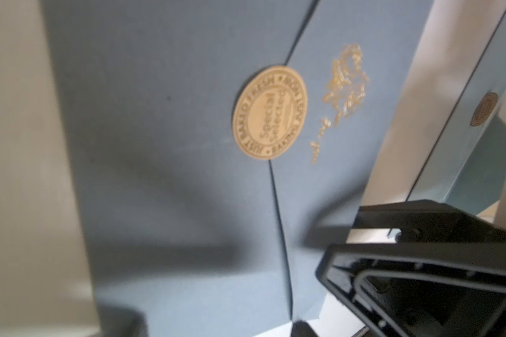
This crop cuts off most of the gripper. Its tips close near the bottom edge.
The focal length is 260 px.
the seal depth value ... 0.081 m
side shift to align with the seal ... right: 0.015 m
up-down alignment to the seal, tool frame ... up: 0.071 m
